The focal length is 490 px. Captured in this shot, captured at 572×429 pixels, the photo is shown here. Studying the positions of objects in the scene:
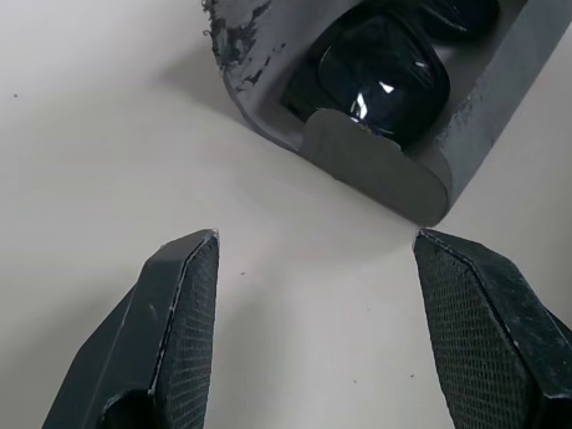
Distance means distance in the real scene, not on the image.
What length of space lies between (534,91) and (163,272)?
0.638 ft

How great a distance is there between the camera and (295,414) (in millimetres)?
130

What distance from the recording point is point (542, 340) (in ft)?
0.21

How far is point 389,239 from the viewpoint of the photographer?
167 millimetres

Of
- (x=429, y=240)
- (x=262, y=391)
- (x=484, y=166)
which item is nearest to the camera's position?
(x=429, y=240)

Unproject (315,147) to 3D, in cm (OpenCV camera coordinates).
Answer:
(1.1, -2.4, 17.6)

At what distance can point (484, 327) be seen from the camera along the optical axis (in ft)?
0.24

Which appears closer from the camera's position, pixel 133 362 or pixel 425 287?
pixel 133 362

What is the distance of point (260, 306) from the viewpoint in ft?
0.49

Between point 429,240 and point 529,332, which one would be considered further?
point 429,240

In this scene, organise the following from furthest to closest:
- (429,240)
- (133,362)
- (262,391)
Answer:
(262,391)
(429,240)
(133,362)

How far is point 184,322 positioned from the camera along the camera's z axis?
0.07 m

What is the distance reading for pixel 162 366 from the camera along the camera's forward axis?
0.205 ft

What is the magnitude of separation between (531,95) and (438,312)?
15.6cm

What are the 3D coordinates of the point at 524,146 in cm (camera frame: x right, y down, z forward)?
(9.4, -2.7, 19.3)

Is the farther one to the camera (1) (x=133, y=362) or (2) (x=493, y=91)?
(2) (x=493, y=91)

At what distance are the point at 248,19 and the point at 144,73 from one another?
5.7cm

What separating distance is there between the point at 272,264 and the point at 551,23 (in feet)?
0.49

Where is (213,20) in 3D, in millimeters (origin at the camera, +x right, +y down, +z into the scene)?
(-24, -65, 161)

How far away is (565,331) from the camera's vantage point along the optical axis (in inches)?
2.64

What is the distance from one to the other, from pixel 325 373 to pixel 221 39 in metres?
0.11

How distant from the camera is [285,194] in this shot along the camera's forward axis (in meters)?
0.18
